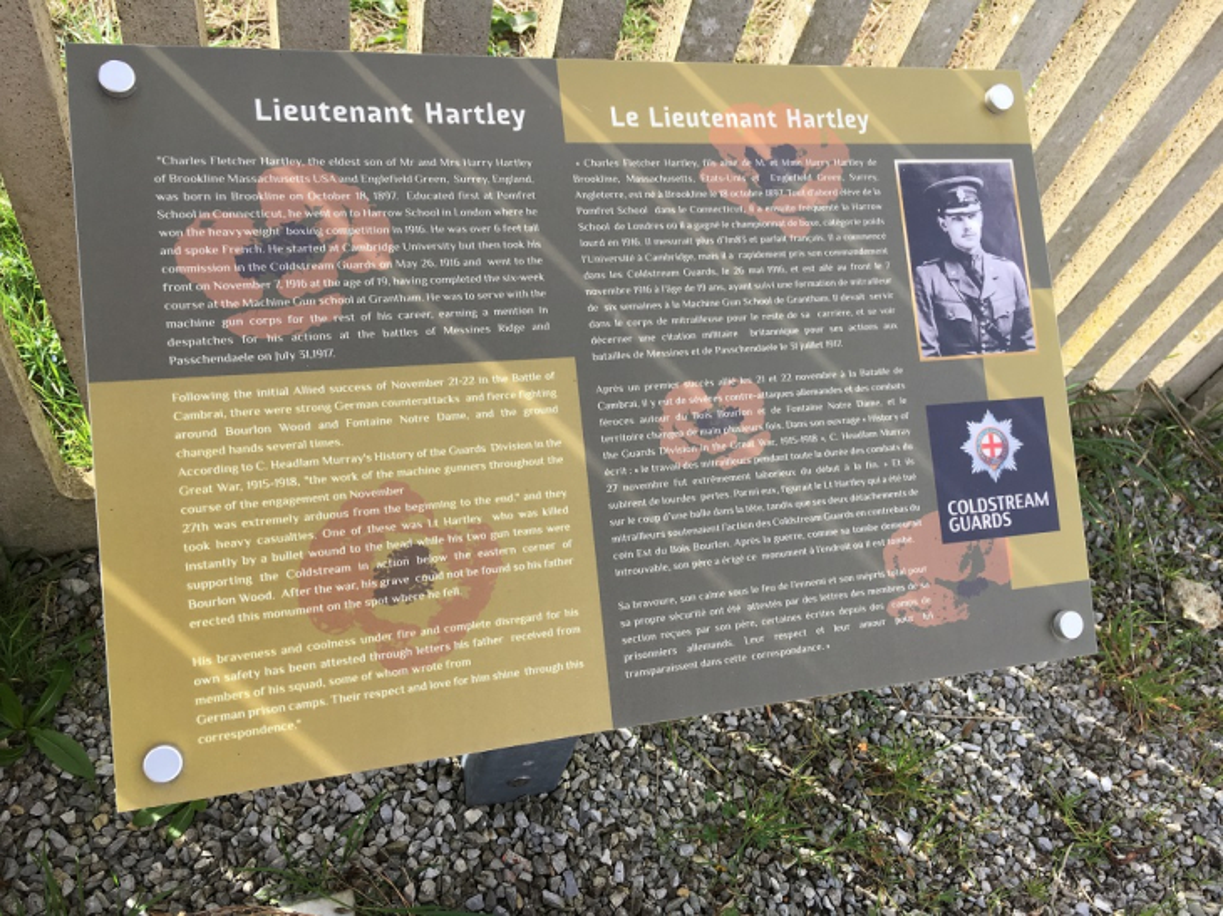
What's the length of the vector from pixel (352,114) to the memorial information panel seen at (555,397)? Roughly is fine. Roughly 203 millimetres in a straight line.
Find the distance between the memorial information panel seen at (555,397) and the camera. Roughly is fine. About 650 millimetres from the camera.
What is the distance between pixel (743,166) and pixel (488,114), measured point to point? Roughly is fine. Around 164 millimetres.
